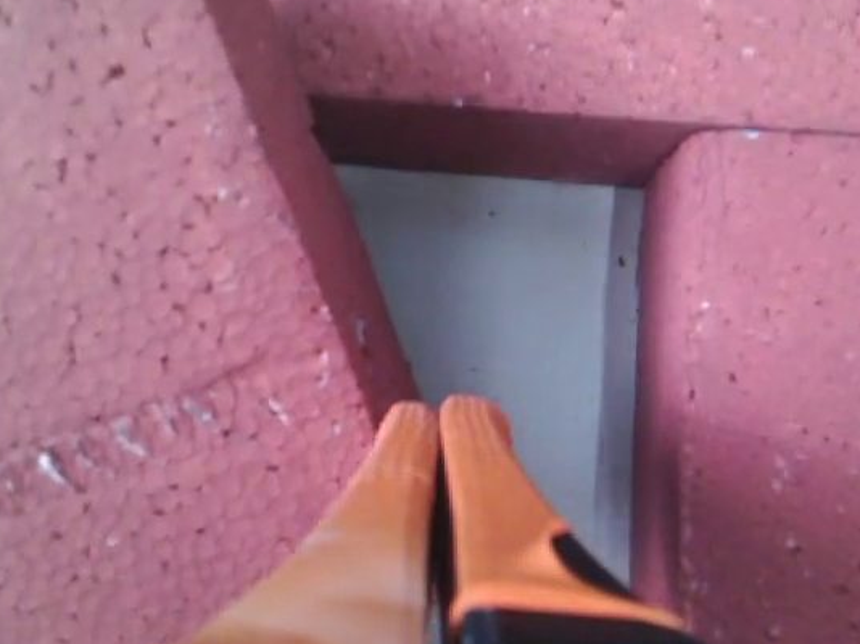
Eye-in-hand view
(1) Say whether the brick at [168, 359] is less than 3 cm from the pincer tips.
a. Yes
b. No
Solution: b
